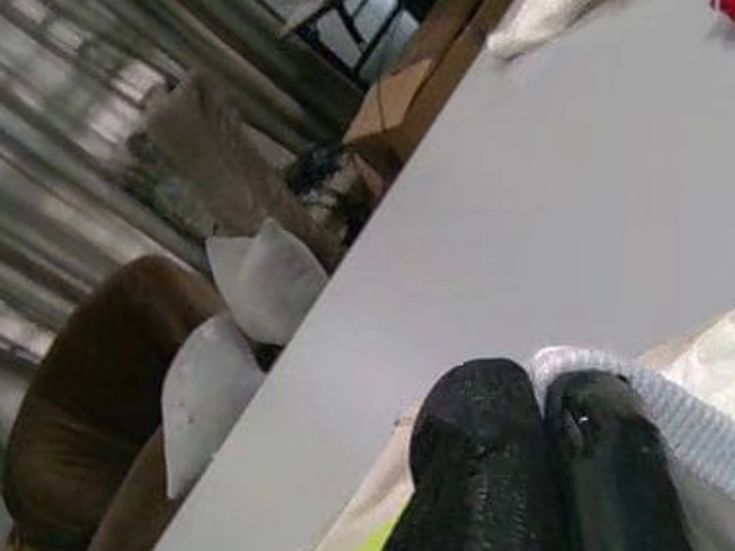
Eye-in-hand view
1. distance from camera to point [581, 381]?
Roughly 8.5 cm.
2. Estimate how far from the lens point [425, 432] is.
Roughly 8.8 cm.
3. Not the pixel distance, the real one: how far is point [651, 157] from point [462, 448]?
Roughly 39.1 cm.
